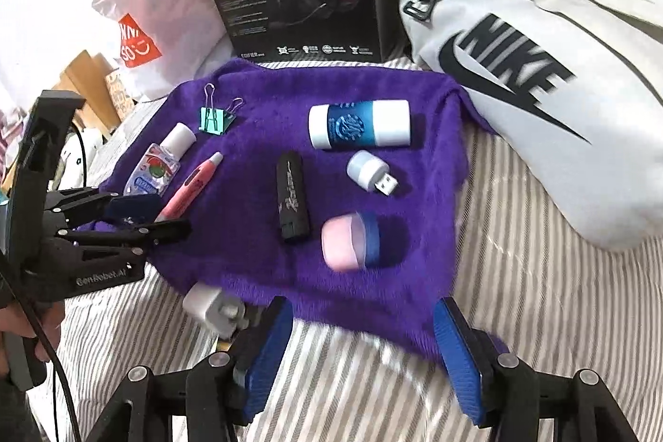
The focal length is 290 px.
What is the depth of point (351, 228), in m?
0.175
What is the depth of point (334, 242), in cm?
17.4
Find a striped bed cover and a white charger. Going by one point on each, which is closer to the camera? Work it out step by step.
Striped bed cover: at (361, 433), depth ≈ 13.8 cm
White charger: at (366, 169), depth ≈ 19.2 cm
Compare the depths: 13.8 < 19.2
Answer: striped bed cover
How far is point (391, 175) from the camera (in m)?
0.213
